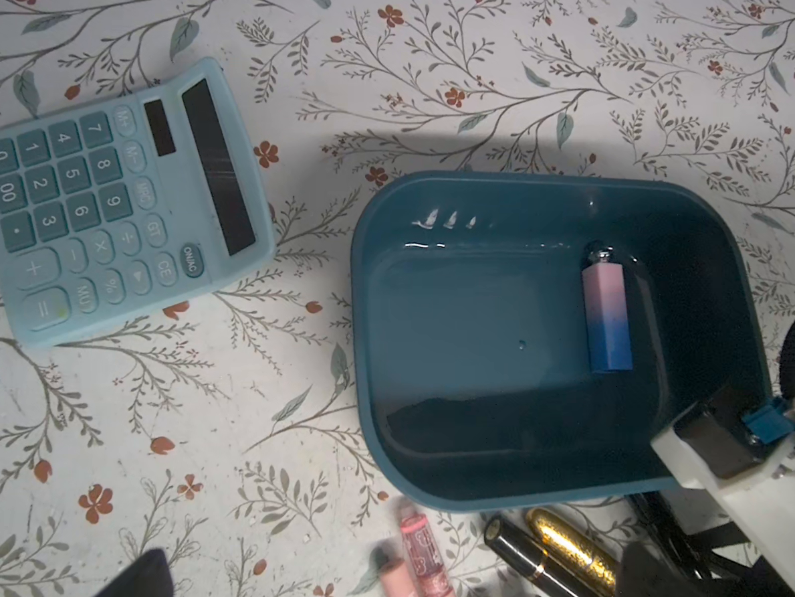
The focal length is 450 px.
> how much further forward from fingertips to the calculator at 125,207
18.3 cm ahead.
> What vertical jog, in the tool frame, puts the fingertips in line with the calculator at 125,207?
Go 2.6 cm up.
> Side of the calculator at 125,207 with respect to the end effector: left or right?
Left!
